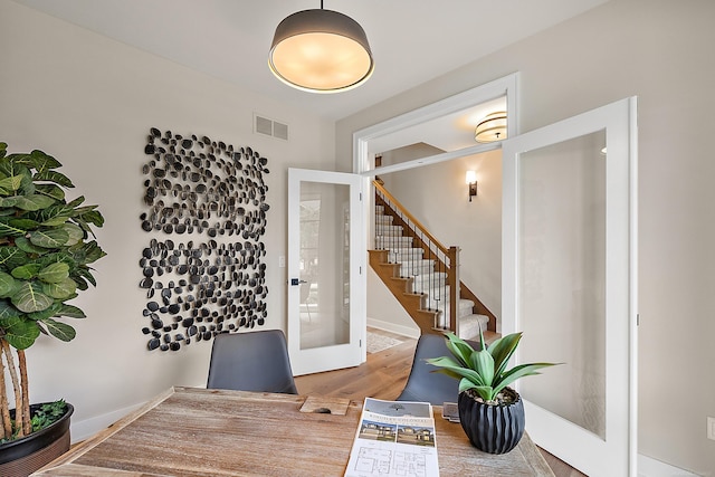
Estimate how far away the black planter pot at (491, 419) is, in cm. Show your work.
Edge pixels: (459, 420), (525, 420)
True span ≈ 19.7 cm
Span in pixels = 525 - 459 = 66 px
Focal length ≈ 340 px
Distance = focal length × true span / span in pixels = 340 × 19.7 / 66 = 101.5 cm
